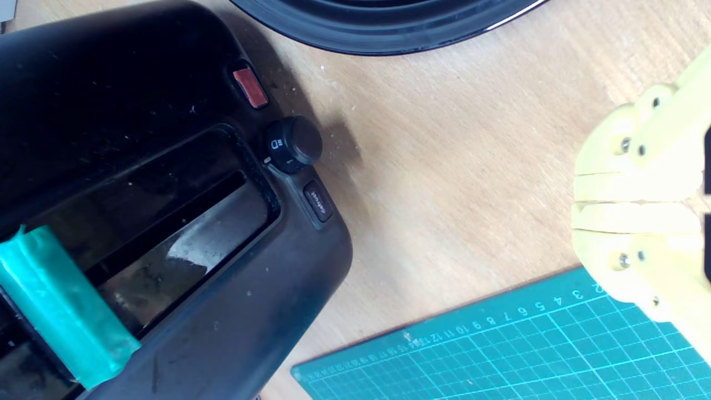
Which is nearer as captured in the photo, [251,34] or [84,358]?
[84,358]

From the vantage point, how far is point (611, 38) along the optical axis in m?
0.206

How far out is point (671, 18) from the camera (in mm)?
190

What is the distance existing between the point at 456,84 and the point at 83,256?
0.215 meters

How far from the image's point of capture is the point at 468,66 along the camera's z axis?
24.4 centimetres

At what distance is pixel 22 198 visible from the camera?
0.512 ft

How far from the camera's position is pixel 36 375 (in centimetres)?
14.7

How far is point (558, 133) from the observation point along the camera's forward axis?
0.239 metres

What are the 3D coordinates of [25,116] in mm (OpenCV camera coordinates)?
(-126, -37, 163)

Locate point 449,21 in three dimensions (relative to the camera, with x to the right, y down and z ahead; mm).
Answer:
(54, -97, 213)

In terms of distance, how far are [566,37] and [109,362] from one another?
25.7 centimetres

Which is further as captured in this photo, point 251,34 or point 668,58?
point 251,34

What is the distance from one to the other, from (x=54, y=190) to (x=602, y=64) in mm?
262

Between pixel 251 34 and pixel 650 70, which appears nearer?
pixel 650 70

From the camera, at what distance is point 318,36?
0.804ft

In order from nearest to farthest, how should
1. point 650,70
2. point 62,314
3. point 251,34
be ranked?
point 62,314
point 650,70
point 251,34

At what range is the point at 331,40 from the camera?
0.243 meters

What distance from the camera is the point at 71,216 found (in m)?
0.168

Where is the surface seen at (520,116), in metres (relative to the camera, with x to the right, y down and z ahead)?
(0.103, -0.055, 0.244)

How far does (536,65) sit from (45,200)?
0.798ft

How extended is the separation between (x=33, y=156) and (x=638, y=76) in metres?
0.279

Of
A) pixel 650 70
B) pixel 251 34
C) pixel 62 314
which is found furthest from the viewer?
pixel 251 34
